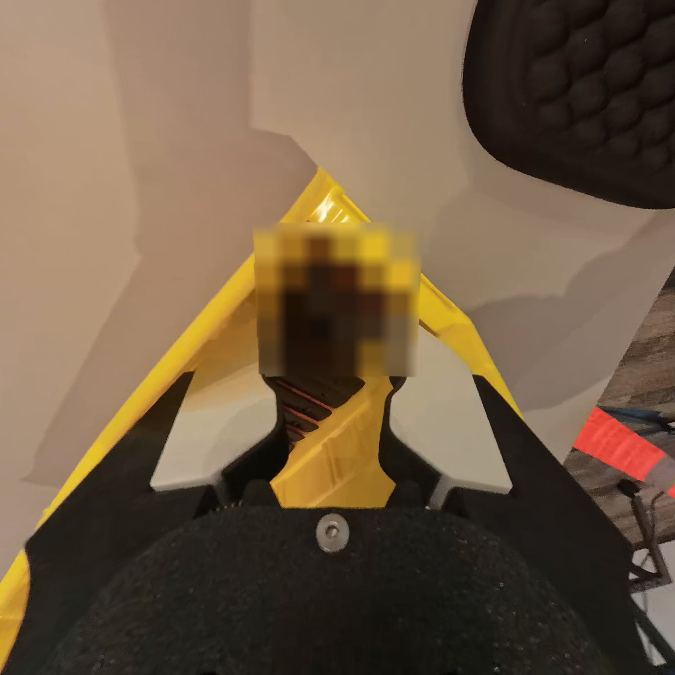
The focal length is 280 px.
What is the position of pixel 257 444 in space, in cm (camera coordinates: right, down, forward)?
(-1.9, 2.5, 6.7)

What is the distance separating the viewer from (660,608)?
8.102 ft

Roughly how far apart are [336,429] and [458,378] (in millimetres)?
122

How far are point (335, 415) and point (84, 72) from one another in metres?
0.203

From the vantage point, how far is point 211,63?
111 millimetres

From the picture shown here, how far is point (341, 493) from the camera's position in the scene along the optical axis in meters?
0.166

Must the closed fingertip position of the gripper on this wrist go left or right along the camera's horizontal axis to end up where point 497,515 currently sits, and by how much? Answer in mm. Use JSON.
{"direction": "right", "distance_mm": 33}

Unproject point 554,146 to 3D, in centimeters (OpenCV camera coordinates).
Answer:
(10.1, -8.9, 13.2)

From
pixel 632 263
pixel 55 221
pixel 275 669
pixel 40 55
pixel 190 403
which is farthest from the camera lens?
pixel 632 263

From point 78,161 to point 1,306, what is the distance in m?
0.090

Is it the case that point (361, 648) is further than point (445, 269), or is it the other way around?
point (445, 269)

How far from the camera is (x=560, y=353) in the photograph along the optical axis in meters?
0.237

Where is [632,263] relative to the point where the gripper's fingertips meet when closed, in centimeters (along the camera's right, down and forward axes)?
(20.8, -4.3, 5.5)

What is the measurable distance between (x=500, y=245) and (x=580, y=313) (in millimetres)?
103

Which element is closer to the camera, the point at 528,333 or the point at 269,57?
the point at 269,57

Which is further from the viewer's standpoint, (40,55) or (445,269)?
(445,269)

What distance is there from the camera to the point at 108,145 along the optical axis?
11.9 centimetres

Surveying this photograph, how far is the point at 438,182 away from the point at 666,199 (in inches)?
5.19

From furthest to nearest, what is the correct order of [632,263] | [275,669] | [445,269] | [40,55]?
[632,263]
[445,269]
[40,55]
[275,669]

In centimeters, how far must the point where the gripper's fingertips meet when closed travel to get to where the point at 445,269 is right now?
8.3

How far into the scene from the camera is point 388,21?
11.3cm

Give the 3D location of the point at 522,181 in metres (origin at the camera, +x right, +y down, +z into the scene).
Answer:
(0.102, -0.086, 0.156)

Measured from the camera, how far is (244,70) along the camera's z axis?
11.4 cm

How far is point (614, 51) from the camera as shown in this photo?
0.115 metres

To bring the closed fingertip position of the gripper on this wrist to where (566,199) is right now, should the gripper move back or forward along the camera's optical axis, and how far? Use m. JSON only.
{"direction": "forward", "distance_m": 0.022}

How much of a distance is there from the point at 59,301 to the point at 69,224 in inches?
1.72

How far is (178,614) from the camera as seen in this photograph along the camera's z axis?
4.0cm
